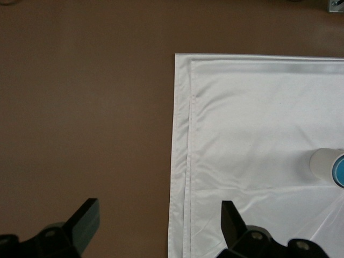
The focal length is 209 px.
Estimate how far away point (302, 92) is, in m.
0.558
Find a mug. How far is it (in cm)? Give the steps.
Pixel: (322, 166)
Endpoints: (326, 148), (326, 181)
Size in the image = 181 − 148 = 33 px
Actual size ≈ 8.7 cm
Distance = focal length × actual size ÷ size in the image = 209 × 8.7 ÷ 33 = 55.1 cm
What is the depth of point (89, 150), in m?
0.570
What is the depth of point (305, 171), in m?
0.573
